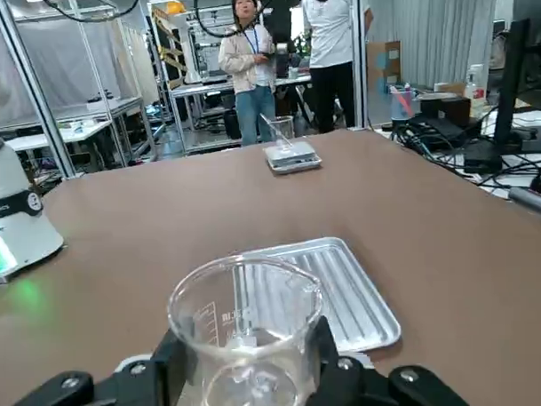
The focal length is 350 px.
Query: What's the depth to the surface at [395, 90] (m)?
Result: 1.245 m.
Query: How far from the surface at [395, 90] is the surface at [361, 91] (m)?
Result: 0.130 m.
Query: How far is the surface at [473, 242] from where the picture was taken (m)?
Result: 0.568 m.
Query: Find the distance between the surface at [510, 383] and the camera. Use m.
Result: 0.340 m.
